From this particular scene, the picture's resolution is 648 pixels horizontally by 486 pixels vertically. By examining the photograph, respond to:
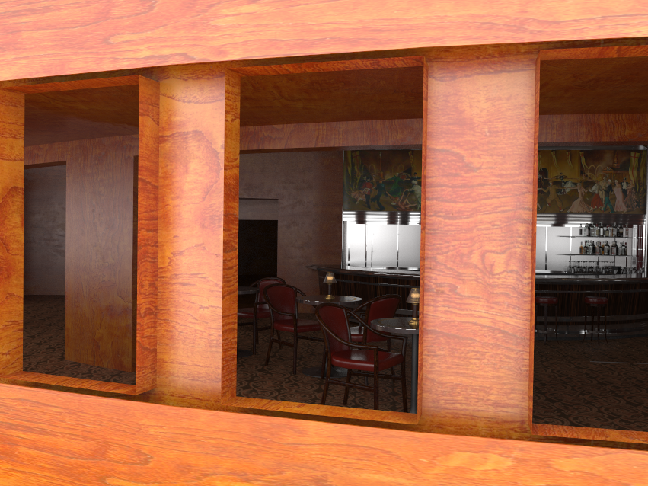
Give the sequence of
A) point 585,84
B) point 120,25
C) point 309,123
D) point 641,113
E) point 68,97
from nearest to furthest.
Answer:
point 120,25
point 585,84
point 68,97
point 641,113
point 309,123

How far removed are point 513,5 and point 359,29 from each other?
0.57 m

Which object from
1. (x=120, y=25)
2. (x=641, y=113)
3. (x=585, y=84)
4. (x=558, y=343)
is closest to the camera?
(x=120, y=25)

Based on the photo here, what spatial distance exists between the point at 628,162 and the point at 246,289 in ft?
33.4

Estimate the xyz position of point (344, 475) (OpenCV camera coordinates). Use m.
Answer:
(0.08, 0.92, 2.68)

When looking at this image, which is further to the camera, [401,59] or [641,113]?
[641,113]

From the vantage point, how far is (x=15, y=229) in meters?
3.41

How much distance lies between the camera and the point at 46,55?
311 cm

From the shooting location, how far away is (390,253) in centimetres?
1486

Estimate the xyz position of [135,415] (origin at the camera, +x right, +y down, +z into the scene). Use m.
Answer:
(-0.83, 0.76, 2.96)

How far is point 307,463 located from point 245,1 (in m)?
1.90

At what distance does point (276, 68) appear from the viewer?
9.39ft

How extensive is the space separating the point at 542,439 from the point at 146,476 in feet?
5.51

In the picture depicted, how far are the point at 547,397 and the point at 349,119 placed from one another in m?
2.85

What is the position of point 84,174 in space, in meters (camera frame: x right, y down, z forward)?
(-2.40, -0.68, 6.70)

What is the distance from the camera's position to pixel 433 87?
2.78 m

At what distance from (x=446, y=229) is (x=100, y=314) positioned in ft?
15.5

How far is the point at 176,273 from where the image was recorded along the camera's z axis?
3127mm

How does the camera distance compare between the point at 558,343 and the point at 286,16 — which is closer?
the point at 286,16

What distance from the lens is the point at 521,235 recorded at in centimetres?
271

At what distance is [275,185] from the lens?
14518 millimetres

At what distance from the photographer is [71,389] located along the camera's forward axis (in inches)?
132

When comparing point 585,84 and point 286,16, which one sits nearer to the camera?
point 286,16
